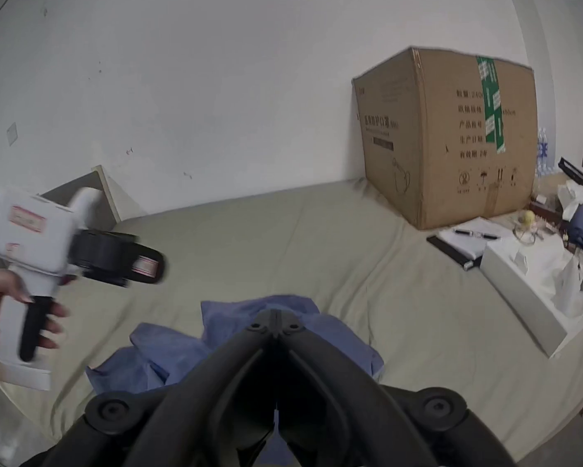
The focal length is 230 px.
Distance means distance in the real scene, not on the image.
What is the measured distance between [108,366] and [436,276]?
0.696m

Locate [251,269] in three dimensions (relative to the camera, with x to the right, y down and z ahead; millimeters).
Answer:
(-102, 93, 590)

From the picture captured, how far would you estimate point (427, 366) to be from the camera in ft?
0.943

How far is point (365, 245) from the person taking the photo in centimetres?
60.6

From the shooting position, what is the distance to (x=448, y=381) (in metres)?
0.254

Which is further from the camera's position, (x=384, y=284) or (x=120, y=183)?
(x=120, y=183)

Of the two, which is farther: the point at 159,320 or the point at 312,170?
the point at 312,170

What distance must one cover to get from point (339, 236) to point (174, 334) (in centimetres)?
49.4

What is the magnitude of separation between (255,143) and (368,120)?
54.4 cm

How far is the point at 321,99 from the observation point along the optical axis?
38.79 inches

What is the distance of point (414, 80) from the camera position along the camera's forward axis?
1.481 ft

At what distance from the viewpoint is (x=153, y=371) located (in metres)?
0.304

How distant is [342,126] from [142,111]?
1.058 metres

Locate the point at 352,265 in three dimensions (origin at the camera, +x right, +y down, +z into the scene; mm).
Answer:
(144, 76, 545)

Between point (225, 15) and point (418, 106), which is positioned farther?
point (225, 15)

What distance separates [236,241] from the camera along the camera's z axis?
740mm

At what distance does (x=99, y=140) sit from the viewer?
1.018 m

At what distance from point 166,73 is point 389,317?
1.342 m

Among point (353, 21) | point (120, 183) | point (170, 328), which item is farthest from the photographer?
point (120, 183)

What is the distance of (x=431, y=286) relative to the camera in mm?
431

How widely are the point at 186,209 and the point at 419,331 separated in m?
1.142

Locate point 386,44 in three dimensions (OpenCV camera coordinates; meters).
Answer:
(0.490, -0.902, 0.840)

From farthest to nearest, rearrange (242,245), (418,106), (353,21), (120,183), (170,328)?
(120,183) > (353,21) > (242,245) > (418,106) > (170,328)
